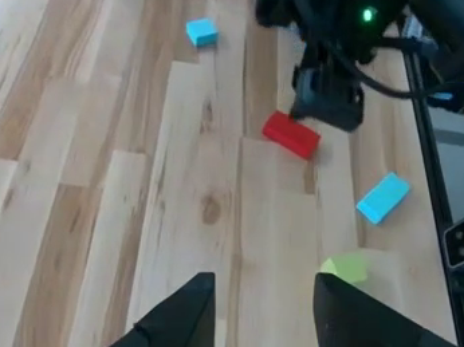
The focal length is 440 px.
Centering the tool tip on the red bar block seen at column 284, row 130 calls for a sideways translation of 0.048m to the right.
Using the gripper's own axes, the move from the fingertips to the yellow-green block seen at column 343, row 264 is 0.093m to the right, 0.122m down and 0.269m forward.
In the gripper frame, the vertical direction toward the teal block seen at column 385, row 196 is down.
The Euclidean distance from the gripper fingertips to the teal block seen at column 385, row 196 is 0.396m.
